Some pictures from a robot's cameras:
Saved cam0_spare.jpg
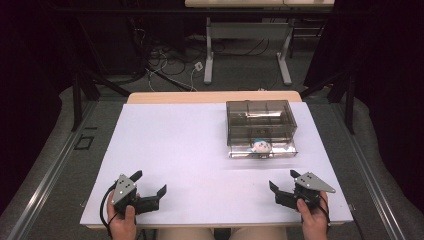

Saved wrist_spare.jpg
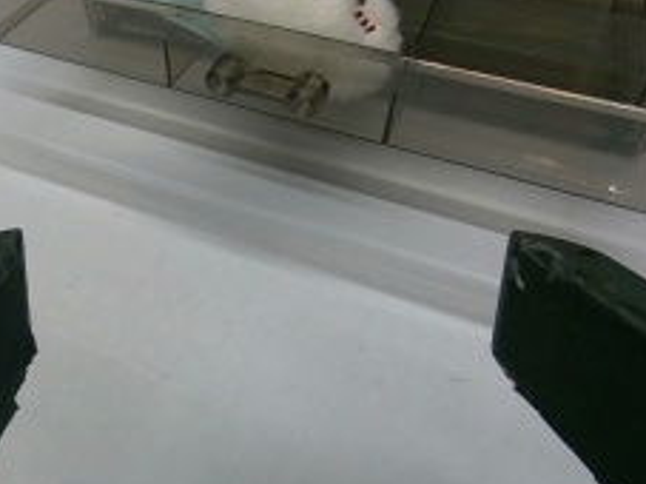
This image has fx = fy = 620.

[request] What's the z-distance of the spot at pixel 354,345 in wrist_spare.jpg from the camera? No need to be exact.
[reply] 175 mm
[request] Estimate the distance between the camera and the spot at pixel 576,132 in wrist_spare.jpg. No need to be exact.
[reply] 166 mm
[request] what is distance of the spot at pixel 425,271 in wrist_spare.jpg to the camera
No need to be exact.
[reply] 198 mm
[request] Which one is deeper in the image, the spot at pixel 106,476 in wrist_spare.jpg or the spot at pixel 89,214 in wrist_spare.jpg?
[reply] the spot at pixel 89,214 in wrist_spare.jpg
